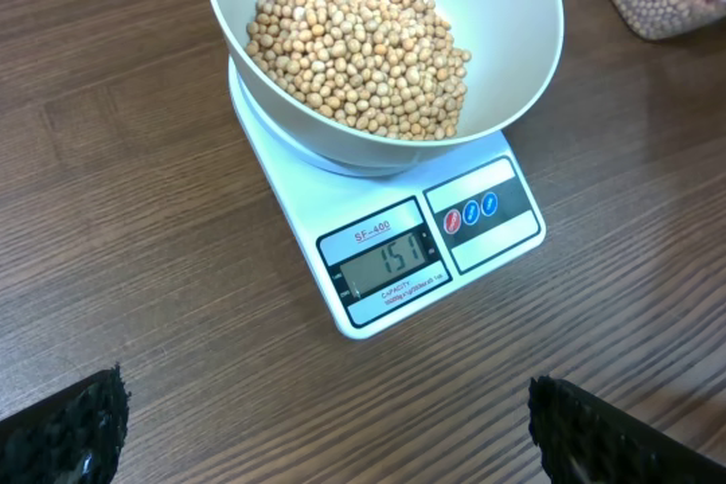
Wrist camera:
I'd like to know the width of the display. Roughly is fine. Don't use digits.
two centimetres
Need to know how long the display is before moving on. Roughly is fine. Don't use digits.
five centimetres
